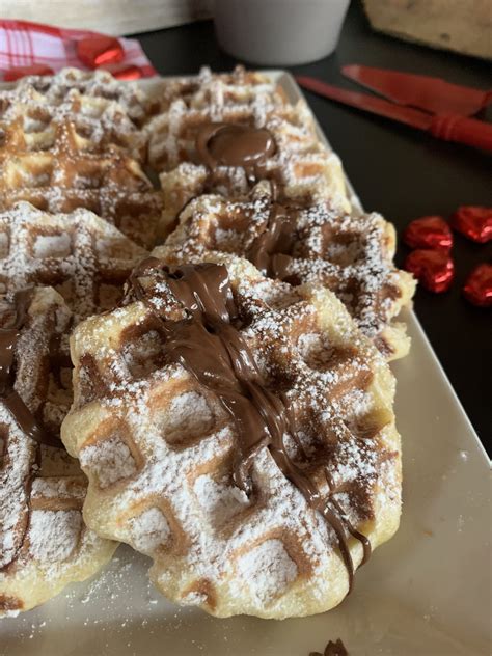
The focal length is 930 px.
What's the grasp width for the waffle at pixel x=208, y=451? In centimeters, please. Approx. 9.6 cm.
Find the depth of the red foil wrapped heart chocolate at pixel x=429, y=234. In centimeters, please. Approx. 41.5 cm.
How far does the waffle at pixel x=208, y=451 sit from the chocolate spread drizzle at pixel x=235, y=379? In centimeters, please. Approx. 2.2 cm.
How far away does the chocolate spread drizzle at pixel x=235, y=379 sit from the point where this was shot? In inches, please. Approx. 10.5 in.
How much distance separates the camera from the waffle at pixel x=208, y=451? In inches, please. Approx. 10.3 in.
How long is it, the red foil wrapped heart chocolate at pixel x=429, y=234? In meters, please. Approx. 0.021 m.
